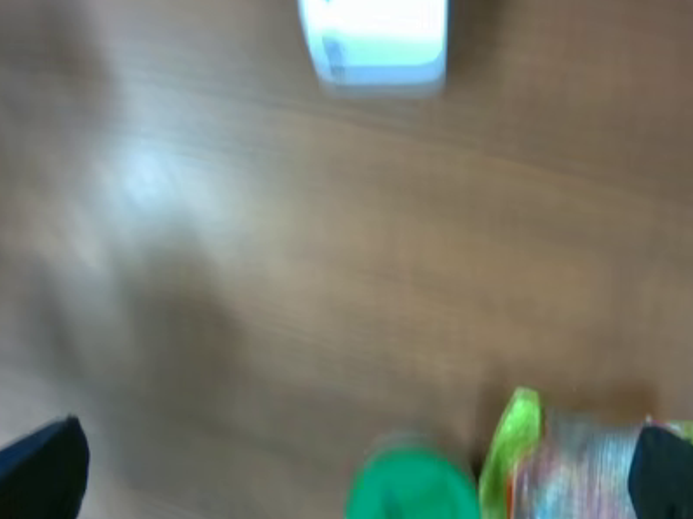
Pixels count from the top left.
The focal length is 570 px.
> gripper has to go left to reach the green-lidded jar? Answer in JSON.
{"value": false}
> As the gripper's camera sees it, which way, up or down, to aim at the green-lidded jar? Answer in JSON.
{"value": "down"}
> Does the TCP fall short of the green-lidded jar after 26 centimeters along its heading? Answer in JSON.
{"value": false}
